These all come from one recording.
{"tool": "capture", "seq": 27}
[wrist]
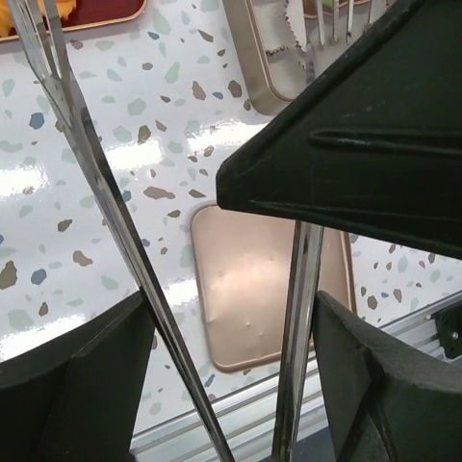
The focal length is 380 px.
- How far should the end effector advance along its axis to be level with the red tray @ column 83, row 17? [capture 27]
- 30.5cm from the fingertips.
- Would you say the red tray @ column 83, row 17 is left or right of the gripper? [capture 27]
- The red tray @ column 83, row 17? left.
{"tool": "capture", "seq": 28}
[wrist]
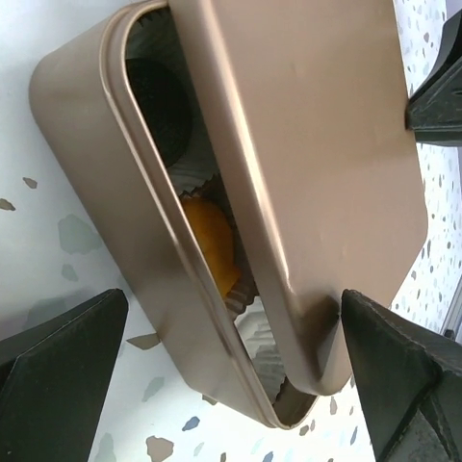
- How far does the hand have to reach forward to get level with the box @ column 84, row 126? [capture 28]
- 2.4cm or so.
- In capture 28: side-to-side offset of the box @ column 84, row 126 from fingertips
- About 4.5cm left, I think.
